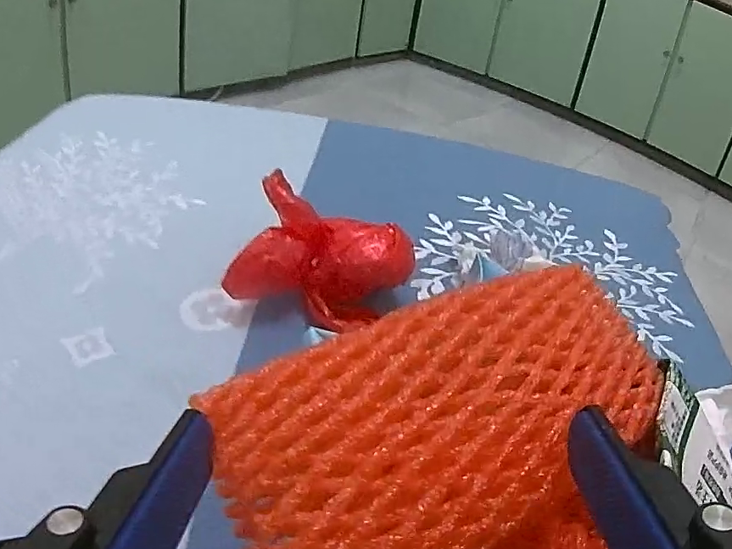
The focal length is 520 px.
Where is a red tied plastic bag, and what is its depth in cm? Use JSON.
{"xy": [337, 261], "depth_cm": 24.9}
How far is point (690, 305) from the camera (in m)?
0.325
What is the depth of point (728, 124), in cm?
174.6
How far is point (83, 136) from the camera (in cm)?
38.1
